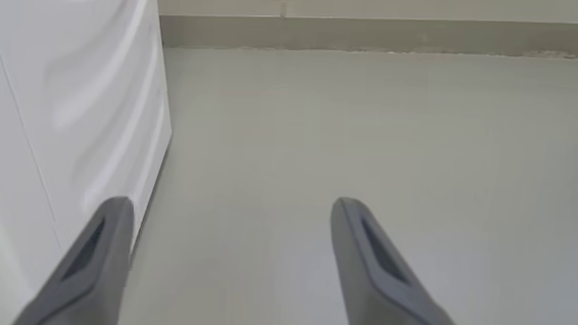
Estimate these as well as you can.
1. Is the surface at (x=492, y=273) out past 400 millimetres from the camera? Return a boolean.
True
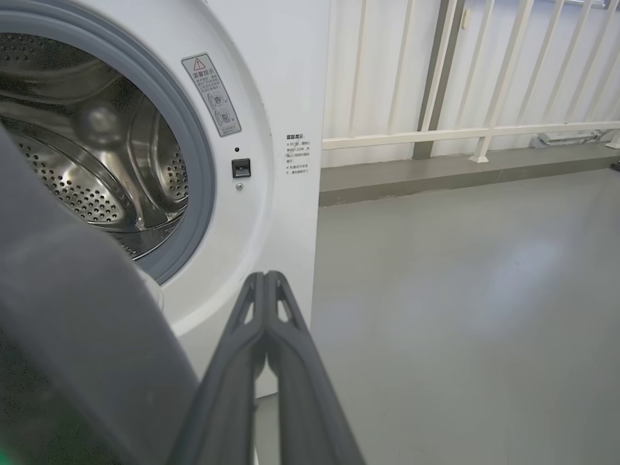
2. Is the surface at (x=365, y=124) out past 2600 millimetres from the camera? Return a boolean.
False
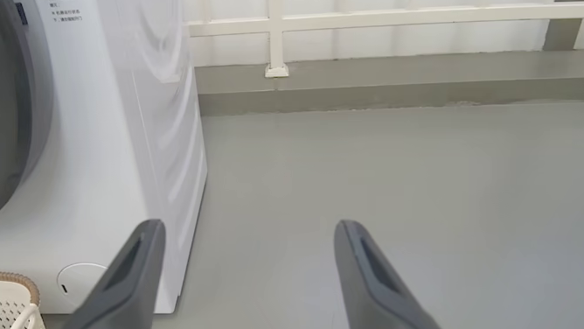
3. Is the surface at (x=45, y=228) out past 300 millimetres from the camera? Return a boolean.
True
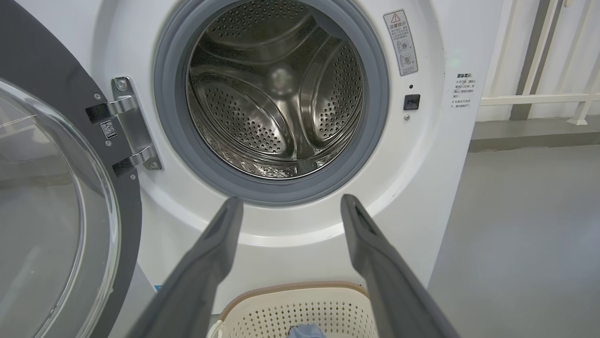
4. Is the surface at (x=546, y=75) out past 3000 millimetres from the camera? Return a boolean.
False
